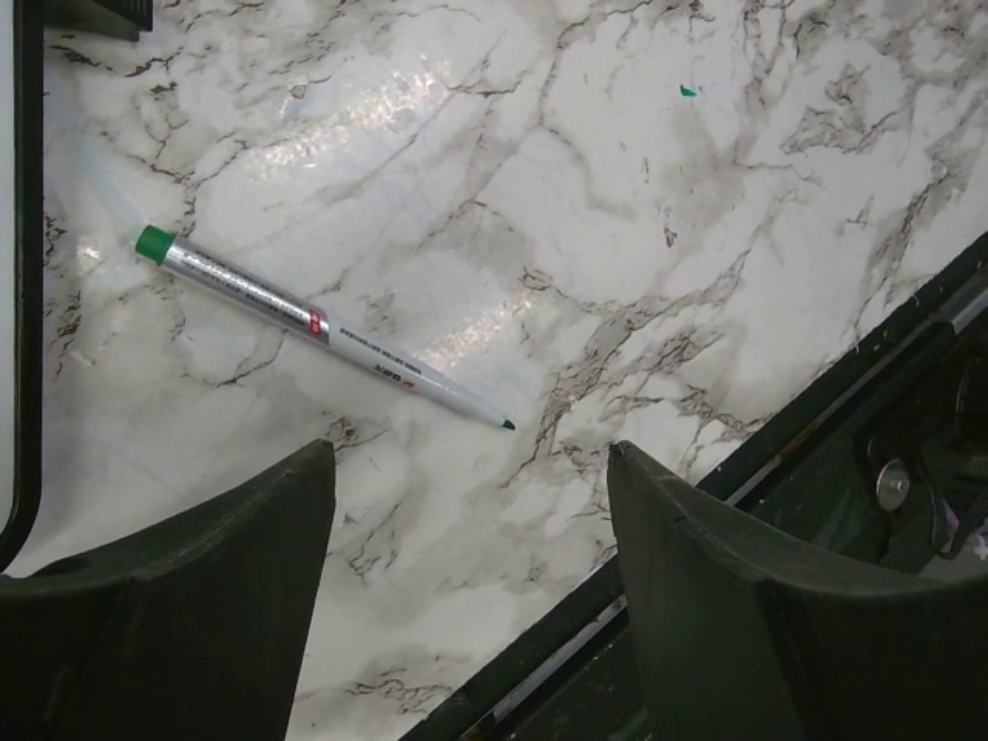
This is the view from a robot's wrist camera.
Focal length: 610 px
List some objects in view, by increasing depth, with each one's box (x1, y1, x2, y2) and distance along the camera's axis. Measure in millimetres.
1. black plastic object: [0, 0, 45, 571], 157 mm
2. black plastic object: [403, 233, 988, 741], 252 mm

